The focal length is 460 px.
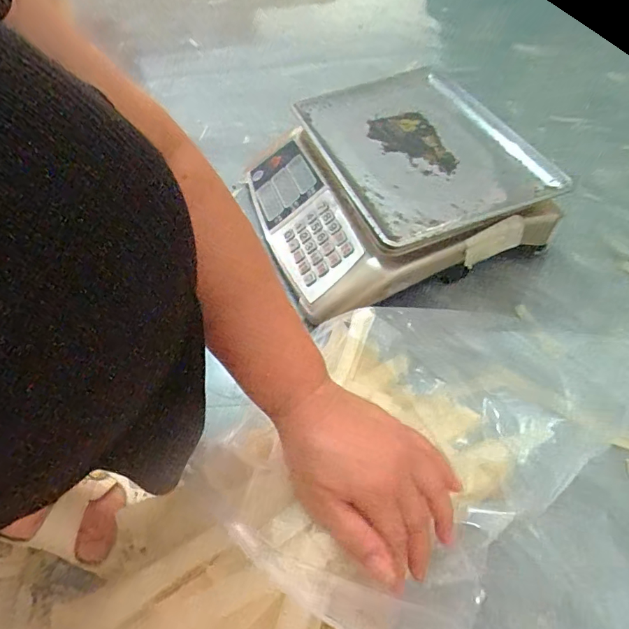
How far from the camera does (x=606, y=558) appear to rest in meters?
0.41

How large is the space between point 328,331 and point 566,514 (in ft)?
0.92

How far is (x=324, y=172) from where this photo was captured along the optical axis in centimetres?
62.7

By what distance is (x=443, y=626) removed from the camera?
0.33m

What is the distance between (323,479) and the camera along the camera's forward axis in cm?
29.6

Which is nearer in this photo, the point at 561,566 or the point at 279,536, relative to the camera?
the point at 279,536

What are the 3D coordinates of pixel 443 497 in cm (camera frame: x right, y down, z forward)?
(9.3, 13.2, 32.9)

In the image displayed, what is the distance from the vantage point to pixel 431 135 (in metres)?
0.62

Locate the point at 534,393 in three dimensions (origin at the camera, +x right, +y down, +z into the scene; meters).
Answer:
(0.236, 0.085, 0.489)

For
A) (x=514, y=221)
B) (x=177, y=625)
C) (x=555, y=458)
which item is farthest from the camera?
(x=514, y=221)

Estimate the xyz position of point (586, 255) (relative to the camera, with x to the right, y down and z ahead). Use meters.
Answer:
(0.368, -0.080, 0.617)

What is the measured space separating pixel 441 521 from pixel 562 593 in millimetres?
171

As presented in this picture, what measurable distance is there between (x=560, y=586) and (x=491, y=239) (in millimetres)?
363

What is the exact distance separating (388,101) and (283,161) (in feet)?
0.84

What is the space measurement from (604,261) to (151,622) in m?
0.64

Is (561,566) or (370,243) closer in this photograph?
(561,566)

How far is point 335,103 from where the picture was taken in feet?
2.31

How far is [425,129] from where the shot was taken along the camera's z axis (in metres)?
0.64

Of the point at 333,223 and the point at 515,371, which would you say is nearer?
the point at 515,371

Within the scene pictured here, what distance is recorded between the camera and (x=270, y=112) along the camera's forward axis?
0.85 meters

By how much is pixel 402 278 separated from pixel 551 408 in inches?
8.38

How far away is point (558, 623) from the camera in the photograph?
1.261 ft

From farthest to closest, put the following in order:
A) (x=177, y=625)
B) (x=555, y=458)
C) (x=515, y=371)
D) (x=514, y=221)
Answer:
(x=514, y=221), (x=515, y=371), (x=555, y=458), (x=177, y=625)
